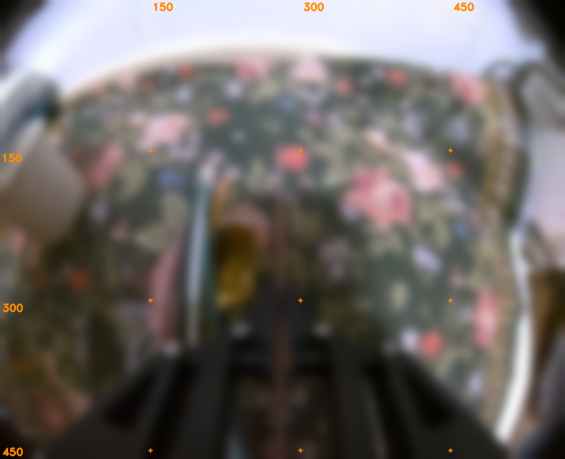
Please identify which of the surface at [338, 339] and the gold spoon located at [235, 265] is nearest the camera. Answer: the surface at [338, 339]
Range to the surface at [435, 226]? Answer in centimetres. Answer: 14.6cm
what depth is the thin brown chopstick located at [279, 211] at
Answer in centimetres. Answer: 14.6cm
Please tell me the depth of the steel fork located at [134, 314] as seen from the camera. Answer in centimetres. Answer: 11.4cm
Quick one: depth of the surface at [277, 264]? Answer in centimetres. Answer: 13.1cm
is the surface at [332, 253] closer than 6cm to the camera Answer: no
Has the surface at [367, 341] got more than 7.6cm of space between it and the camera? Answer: yes
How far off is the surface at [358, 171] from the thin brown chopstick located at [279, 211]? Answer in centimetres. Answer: 7.7cm
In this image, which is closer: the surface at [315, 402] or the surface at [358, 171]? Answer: the surface at [315, 402]
